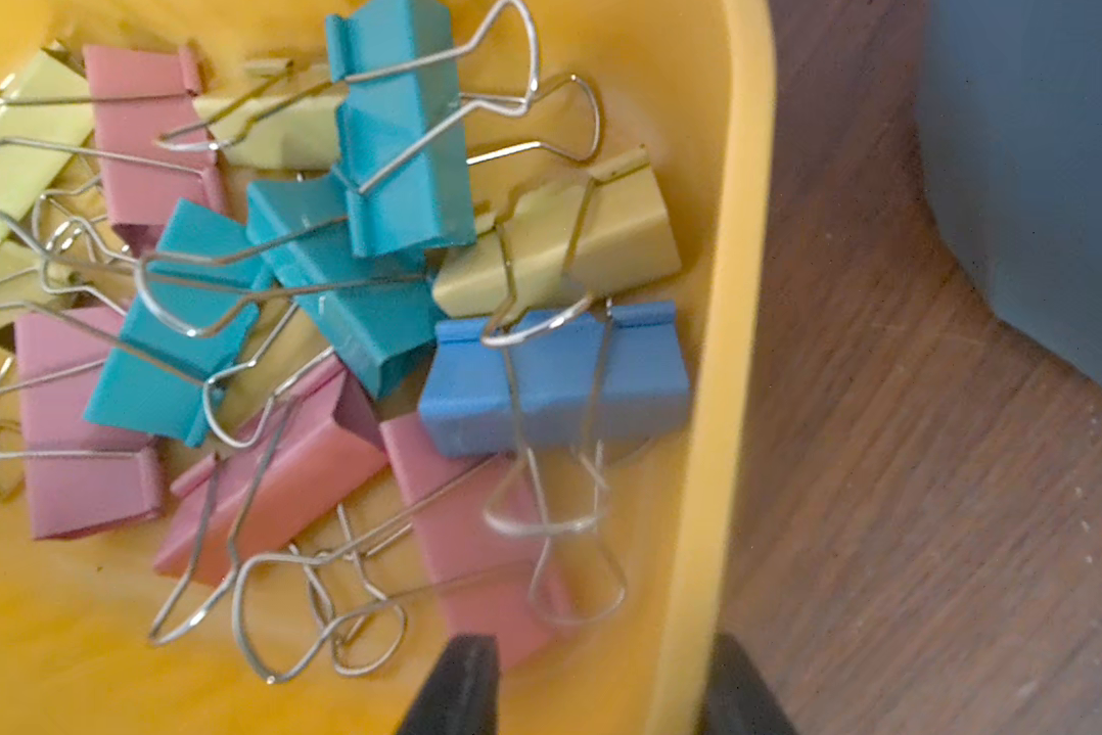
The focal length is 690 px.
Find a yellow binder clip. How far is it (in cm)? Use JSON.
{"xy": [588, 232], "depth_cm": 14.5}
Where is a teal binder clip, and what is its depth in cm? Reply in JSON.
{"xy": [370, 304], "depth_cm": 15.5}
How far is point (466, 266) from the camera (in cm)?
15.3
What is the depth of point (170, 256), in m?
0.161
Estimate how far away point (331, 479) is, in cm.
15.6
